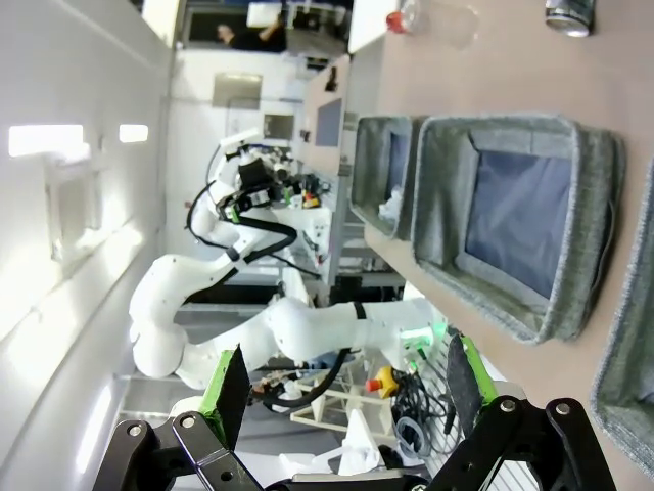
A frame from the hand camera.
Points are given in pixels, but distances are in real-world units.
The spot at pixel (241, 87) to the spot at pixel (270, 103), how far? 0.53 m
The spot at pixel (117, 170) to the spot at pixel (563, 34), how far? 4.17 m
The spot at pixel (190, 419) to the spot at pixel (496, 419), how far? 0.09 m
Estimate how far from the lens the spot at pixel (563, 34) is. 0.32 m
